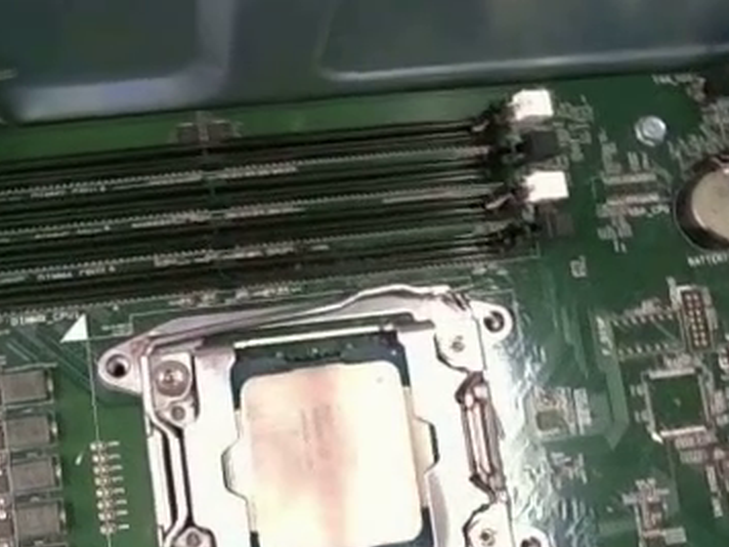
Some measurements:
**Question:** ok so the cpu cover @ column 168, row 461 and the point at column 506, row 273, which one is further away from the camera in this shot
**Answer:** the point at column 506, row 273

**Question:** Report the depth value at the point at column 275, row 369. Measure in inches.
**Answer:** 7.5 inches

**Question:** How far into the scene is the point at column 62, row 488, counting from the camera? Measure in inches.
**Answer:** 7.0 inches

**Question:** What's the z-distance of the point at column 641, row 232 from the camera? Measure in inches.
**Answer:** 8.9 inches

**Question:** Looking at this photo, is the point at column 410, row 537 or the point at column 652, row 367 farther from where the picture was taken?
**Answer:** the point at column 652, row 367

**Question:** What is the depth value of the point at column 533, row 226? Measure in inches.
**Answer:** 8.0 inches

